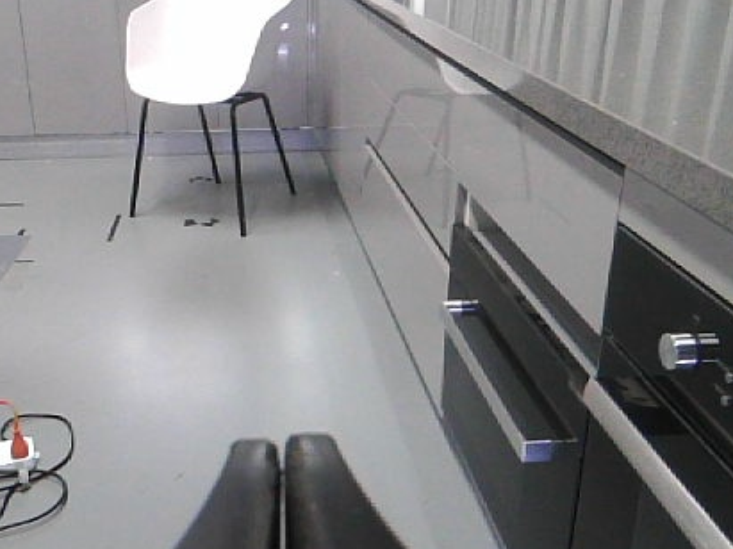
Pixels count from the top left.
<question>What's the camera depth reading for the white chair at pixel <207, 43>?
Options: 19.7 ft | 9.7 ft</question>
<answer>9.7 ft</answer>
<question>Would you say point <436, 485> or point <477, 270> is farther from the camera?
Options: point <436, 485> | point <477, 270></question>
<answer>point <436, 485></answer>
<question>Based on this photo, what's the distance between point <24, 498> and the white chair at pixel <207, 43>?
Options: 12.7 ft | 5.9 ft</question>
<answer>5.9 ft</answer>
